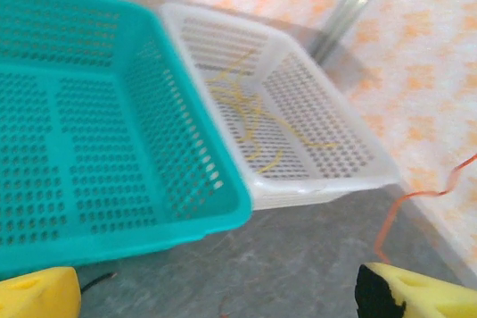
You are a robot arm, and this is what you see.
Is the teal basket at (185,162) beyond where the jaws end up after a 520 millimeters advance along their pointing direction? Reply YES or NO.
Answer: NO
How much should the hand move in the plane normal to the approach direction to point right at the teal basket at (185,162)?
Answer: left: 34 millimeters, down: 102 millimeters
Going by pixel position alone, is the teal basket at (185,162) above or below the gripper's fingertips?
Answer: above
